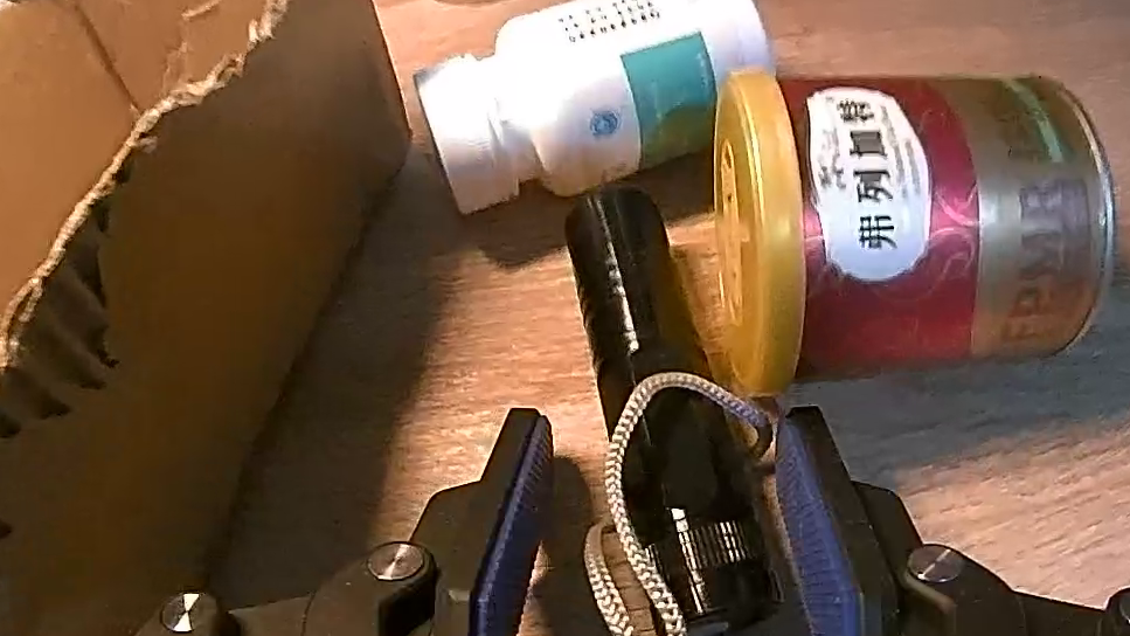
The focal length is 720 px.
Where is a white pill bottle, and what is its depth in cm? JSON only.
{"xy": [604, 87], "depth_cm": 14.4}
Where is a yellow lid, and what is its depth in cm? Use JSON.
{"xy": [754, 145], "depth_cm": 10.2}
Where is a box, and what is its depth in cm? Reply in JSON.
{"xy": [98, 235], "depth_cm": 7.4}
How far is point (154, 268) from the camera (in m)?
0.087
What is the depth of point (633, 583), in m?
0.089
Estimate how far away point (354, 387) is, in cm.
13.7
